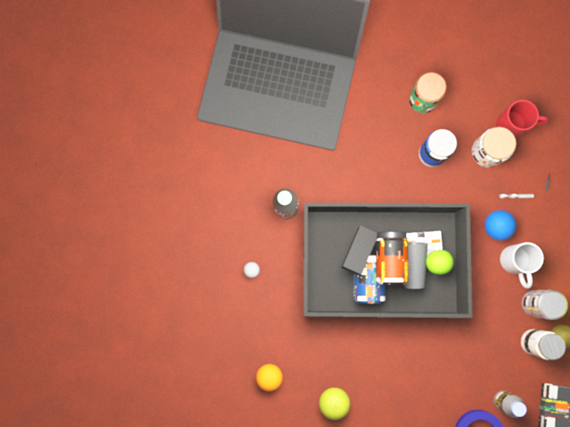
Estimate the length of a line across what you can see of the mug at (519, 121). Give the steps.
Real size ≈ 8.5 cm
Opposite edges: (510, 131), (535, 106)
Apparent size = sqrt((535 - 510)^2 + (131 - 106)^2) = 35 px
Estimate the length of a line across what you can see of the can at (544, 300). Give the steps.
Real size ≈ 6.2 cm
Opposite edges: (544, 290), (544, 318)
Apparent size = 318 - 290 = 28 px
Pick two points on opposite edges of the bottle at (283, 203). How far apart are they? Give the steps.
Real size ≈ 5.7 cm
Opposite edges: (273, 203), (298, 203)
Apparent size = 298 - 273 = 25 px
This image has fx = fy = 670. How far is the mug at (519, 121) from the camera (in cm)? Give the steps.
Depth = focal length * real size / apparent size = 670 * 8.5 / 35 = 162.7 cm
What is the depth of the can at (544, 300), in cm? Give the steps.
Depth = focal length * real size / apparent size = 670 * 6.2 / 28 = 148.4 cm
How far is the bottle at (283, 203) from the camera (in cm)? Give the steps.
Depth = focal length * real size / apparent size = 670 * 5.7 / 25 = 152.8 cm
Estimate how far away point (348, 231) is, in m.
1.658
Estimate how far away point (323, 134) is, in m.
1.678
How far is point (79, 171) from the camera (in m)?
1.697
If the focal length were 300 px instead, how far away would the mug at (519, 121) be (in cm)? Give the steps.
Depth = focal length * real size / apparent size = 300 * 8.5 / 35 = 72.9 cm
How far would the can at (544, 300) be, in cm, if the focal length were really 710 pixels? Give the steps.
Depth = focal length * real size / apparent size = 710 * 6.2 / 28 = 157.2 cm
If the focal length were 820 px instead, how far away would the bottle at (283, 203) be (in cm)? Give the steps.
Depth = focal length * real size / apparent size = 820 * 5.7 / 25 = 187.0 cm
